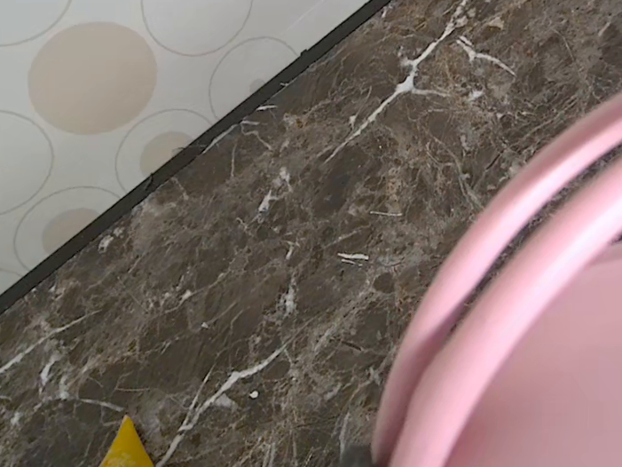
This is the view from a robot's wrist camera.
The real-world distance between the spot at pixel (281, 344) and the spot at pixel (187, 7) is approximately 11.4 inches.
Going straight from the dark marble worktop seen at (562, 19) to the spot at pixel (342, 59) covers 8.4 inches.
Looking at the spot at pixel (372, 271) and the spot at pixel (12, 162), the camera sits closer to the spot at pixel (372, 271).
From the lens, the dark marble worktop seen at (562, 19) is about 19.6 inches away.
